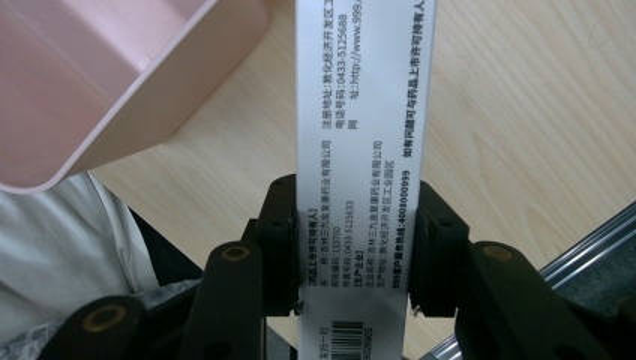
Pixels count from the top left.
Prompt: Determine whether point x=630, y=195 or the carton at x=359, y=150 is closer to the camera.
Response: the carton at x=359, y=150

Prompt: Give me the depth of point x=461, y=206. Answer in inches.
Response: 11.2 in

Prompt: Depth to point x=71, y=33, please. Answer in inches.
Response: 9.9 in

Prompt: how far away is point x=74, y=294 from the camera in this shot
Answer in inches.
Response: 11.8 in

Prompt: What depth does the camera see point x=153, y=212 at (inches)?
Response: 11.4 in

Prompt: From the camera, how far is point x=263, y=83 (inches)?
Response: 10.2 in

